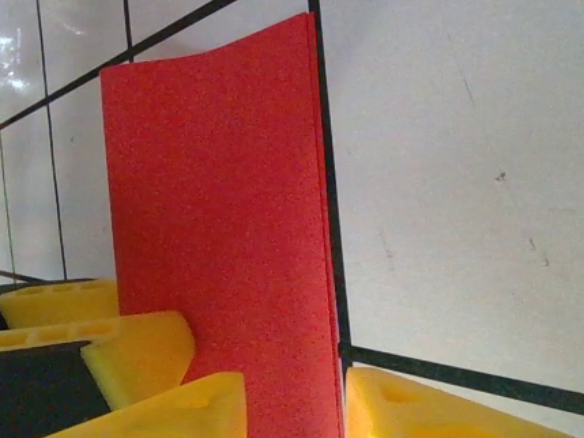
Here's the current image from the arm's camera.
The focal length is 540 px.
Depth comparison between the paper located at (214, 181) and the spot at (399, 406): which is farther? Answer in a sentence.
Answer:
I think the paper located at (214, 181).
Which is the closer of the two, the spot at (384, 253) or the spot at (17, 8)? Tell me briefly.
Answer:
The spot at (384, 253), it seems.
Range to the spot at (338, 370), in centimeters? Tell me briefly.
Answer:
Maybe 14 centimeters.
Can you tell how far the spot at (240, 305) is from the camera, in centimeters? Answer in a sentence.
Answer:
The camera is 16 centimeters from the spot at (240, 305).
Distance, the paper located at (214, 181) to the spot at (240, 305), in centimeters? Tell me briefly.
Answer:
Estimated: 4 centimeters.
What's the range from the camera to the spot at (149, 328), in centimeters? Answer in a sentence.
Answer:
It's roughly 16 centimeters from the lens.
